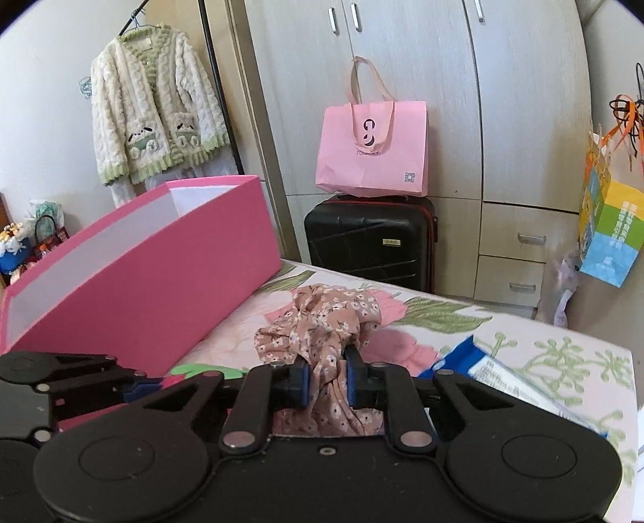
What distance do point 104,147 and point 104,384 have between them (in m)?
1.07

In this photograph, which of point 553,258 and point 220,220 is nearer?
point 220,220

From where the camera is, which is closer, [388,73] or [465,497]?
[465,497]

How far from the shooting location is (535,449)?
4.4cm

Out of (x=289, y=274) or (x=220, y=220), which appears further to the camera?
(x=289, y=274)

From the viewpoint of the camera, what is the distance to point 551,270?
0.74m

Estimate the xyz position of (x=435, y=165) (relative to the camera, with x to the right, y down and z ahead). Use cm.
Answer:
(32.4, -35.3, 79.7)

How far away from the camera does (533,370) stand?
6.76 inches

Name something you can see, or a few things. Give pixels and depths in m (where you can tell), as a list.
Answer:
- black suitcase (370, 241): 0.779 m
- fluffy cardigan (153, 105): 0.840 m
- pink tote bag (374, 149): 0.731 m
- blue-and-white packet (503, 382): 0.154 m
- colourful paper bag (608, 229)
- crumpled pink floral cloth (318, 322): 0.127 m

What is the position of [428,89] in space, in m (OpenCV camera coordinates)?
(0.284, -0.542, 0.670)

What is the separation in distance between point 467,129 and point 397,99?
21.9 cm

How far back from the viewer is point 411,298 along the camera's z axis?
0.850ft

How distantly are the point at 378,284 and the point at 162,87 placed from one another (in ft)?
3.81

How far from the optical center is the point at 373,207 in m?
0.78

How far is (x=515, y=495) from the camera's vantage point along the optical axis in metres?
0.03

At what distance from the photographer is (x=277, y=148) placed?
989mm

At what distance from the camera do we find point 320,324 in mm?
127

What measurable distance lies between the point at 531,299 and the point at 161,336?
1.09 metres
